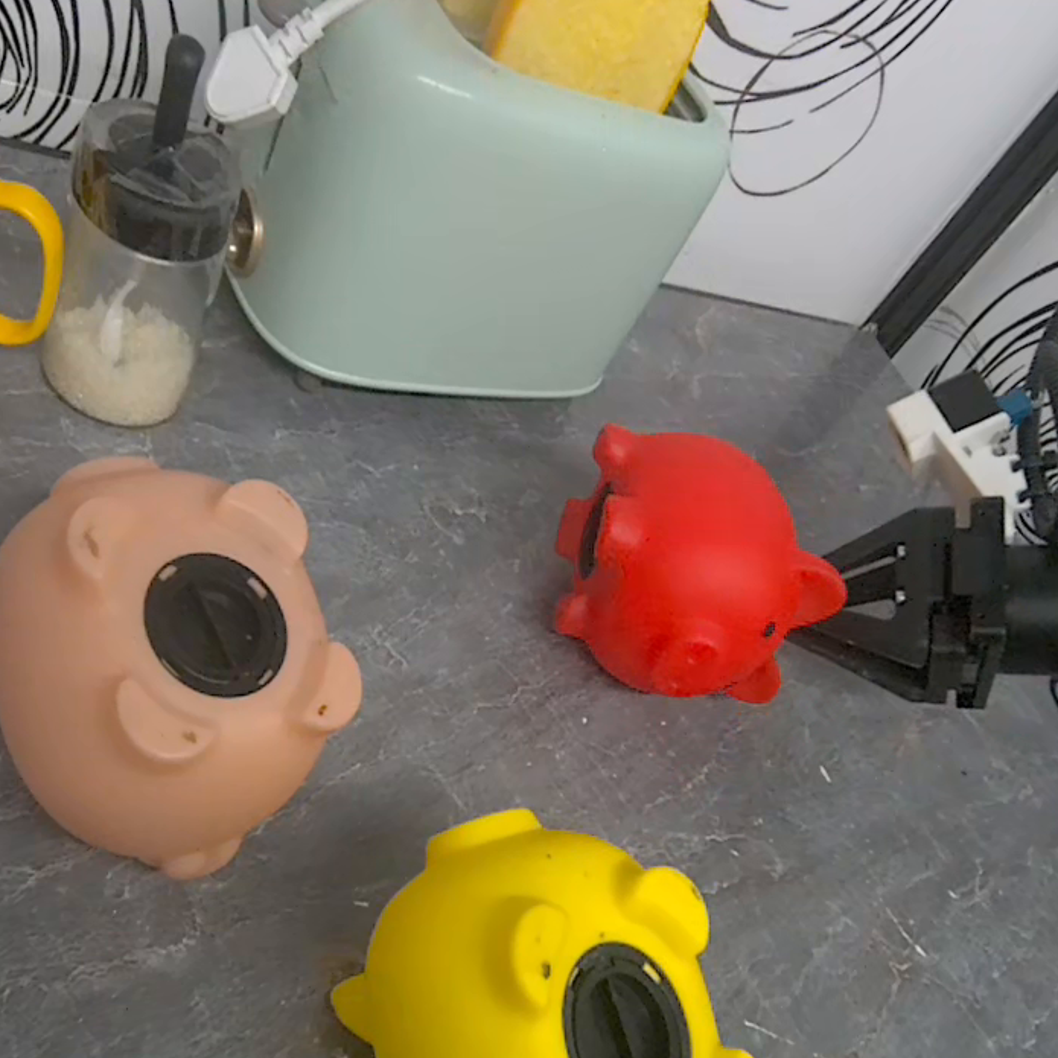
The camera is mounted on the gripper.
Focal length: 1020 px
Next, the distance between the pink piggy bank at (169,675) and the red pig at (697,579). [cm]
24.5 cm.
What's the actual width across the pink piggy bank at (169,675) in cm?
10.8 cm.
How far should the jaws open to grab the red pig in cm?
10.4 cm.
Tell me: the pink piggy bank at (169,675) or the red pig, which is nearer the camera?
The pink piggy bank.
